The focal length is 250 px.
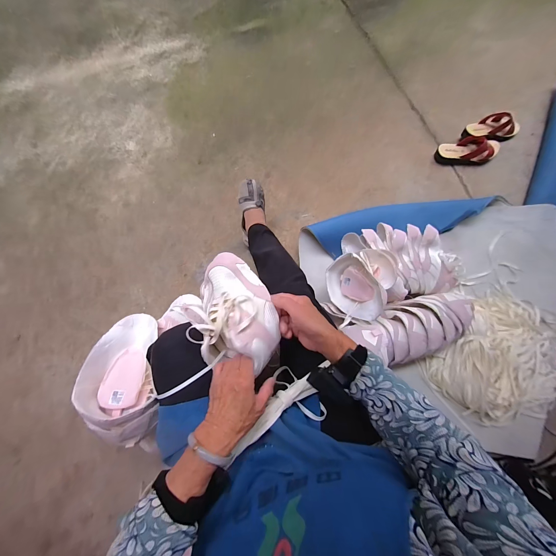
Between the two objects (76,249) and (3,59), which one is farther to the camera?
(3,59)

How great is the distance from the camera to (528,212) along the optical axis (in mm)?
873

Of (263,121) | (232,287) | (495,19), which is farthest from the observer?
(495,19)

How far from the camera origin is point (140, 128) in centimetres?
106.9

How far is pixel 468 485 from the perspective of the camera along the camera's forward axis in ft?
0.840

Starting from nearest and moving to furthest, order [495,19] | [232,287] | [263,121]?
[232,287], [263,121], [495,19]

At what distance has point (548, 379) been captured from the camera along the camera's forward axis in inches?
28.35

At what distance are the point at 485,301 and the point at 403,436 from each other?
2.383 ft

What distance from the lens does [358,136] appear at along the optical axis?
3.343 feet

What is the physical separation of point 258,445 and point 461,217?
0.904 m

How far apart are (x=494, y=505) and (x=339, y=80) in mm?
1453

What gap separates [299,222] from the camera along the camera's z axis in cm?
91.8

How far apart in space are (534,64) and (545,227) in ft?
2.504

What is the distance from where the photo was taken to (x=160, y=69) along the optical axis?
1.193 m

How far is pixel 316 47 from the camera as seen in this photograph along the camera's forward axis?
3.823 ft

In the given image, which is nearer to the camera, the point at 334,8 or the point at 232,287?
the point at 232,287

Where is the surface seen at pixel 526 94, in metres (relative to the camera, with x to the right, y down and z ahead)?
(1.041, -0.770, 1.044)

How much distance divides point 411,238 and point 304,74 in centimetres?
94.9

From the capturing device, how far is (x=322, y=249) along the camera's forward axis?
2.767 feet

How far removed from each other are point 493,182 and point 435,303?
65.2 cm

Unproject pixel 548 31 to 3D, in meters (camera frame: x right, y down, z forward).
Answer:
(1.132, -1.030, 1.040)

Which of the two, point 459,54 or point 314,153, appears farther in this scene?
point 459,54

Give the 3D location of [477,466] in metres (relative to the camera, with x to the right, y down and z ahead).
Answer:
(0.215, 0.203, 0.268)
